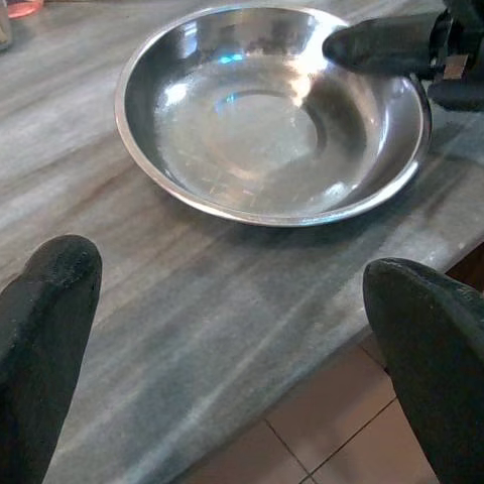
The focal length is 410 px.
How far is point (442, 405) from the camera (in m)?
0.072
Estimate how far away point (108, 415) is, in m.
0.146
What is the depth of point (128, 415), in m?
0.145
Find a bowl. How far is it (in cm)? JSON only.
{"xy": [272, 112], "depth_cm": 25.6}
